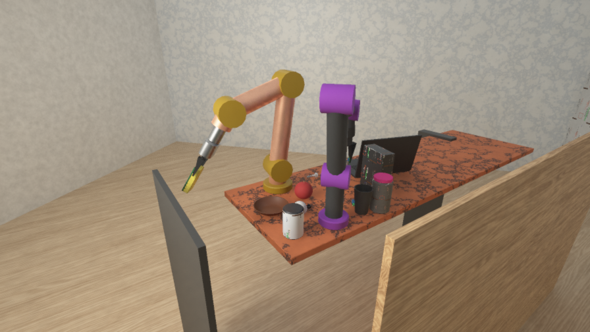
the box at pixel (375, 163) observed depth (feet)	4.2
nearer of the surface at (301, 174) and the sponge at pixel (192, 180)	sponge at pixel (192, 180)
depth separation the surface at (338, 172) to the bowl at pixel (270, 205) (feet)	0.8
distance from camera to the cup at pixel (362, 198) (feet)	3.7
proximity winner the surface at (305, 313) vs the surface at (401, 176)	surface at (401, 176)
